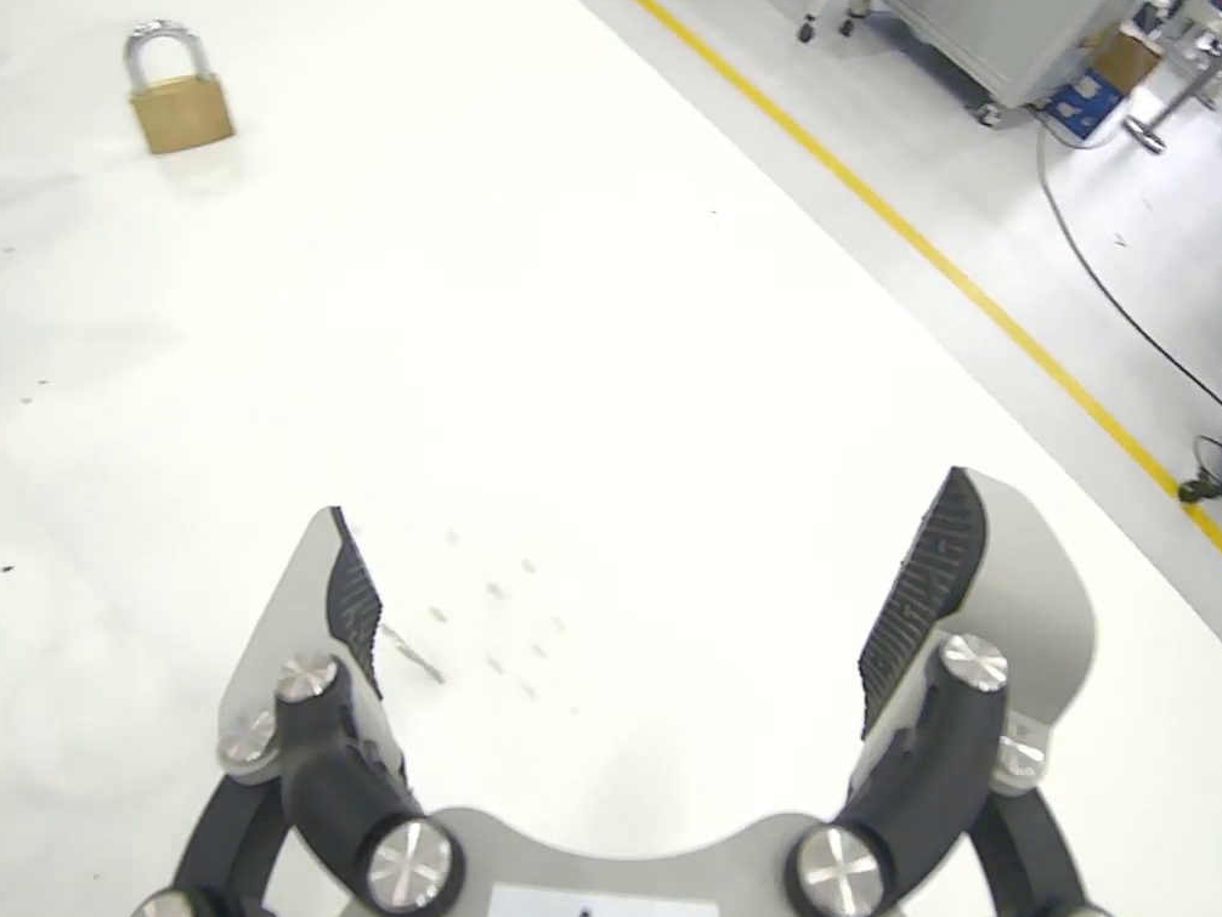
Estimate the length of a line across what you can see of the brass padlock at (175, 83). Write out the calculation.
True span ≈ 4.4 cm
Edges: (129, 98), (214, 72)
Apparent span = √((214 − 129)² + (98 − 72)²) = 89 px
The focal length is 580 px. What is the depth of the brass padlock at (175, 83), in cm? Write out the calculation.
Distance from the camera = focal length × true span / apparent span = 580 × 4.4 / 89 = 28.7 cm
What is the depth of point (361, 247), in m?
0.30
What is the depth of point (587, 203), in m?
0.36
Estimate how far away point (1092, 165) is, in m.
2.56
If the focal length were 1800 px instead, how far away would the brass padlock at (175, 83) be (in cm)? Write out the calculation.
Distance from the camera = focal length × true span / apparent span = 1800 × 4.4 / 89 = 89.0 cm
